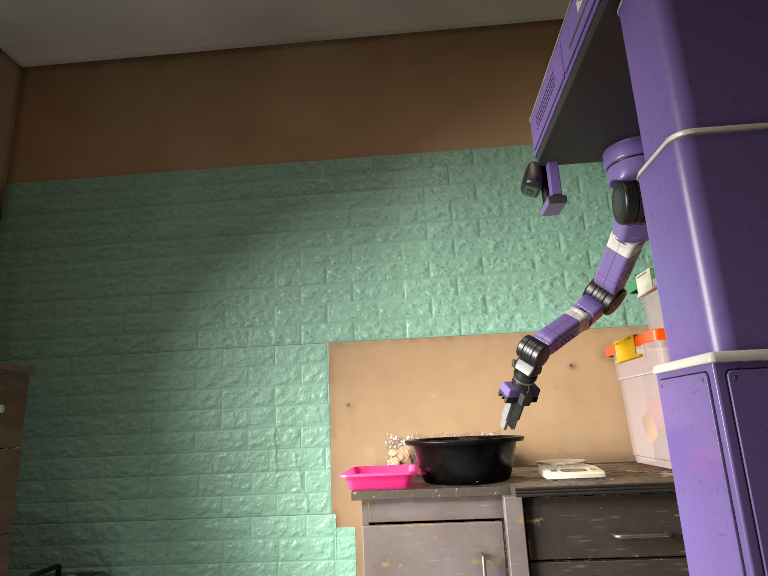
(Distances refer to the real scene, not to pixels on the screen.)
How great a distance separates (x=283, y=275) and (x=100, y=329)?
0.782m

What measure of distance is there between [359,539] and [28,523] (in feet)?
4.147

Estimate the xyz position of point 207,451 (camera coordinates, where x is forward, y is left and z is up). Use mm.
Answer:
(2072, 674, -625)

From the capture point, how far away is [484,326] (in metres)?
2.106

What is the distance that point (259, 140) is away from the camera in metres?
2.380

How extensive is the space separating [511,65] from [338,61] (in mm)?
768

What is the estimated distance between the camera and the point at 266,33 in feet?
7.938

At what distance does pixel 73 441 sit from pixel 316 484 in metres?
0.977

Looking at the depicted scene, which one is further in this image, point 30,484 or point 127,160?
point 127,160

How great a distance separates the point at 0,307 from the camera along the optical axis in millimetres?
2277

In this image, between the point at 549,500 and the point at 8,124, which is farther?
the point at 8,124

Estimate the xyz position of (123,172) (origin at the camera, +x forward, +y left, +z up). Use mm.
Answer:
(2393, 1149, 510)

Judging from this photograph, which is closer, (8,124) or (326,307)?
(326,307)

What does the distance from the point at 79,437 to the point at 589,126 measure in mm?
2112

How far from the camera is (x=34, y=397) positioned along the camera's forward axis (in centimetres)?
217.4

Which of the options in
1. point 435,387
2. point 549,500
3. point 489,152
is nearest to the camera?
point 549,500

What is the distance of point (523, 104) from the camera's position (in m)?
2.326

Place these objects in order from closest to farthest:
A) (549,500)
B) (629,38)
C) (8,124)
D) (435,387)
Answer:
(629,38) → (549,500) → (435,387) → (8,124)

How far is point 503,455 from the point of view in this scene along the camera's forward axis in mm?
1472

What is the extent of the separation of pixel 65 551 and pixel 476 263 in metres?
1.901

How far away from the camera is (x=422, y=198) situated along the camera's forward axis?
2.252 metres

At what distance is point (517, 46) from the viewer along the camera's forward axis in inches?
94.32

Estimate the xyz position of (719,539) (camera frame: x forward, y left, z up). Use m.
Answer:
(0.660, -0.409, -0.306)
